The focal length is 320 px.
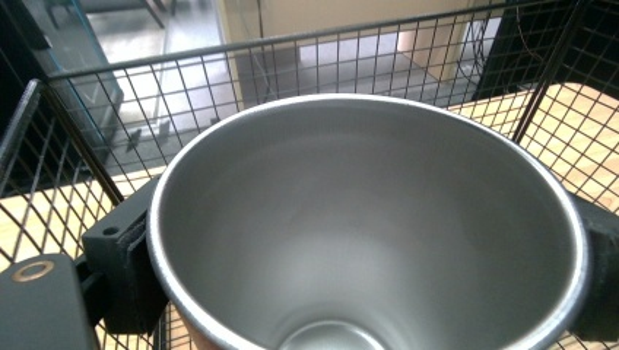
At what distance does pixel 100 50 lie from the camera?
1479 mm

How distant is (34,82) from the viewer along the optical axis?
0.451 ft

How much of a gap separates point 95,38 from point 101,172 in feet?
5.44

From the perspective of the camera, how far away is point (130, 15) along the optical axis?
283.9 centimetres

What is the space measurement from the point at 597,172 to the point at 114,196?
0.43m

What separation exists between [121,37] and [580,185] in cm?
301.7

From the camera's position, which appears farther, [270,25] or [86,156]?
[270,25]

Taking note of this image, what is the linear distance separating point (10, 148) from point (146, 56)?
8.109ft

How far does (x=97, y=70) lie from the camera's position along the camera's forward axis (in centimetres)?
15.0

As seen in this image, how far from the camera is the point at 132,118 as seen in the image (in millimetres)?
1576

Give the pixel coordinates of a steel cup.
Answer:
[365,219]

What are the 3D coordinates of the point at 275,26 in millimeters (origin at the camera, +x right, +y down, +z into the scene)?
(-141, -606, 1288)

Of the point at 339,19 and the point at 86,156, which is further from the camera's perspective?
the point at 339,19

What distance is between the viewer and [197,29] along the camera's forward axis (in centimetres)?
251.8

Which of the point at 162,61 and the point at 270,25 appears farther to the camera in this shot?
the point at 270,25

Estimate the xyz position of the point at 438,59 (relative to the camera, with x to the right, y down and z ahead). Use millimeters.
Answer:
(605, -546, 1480)

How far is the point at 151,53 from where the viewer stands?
7.300 ft

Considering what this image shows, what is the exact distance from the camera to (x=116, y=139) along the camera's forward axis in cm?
140.0
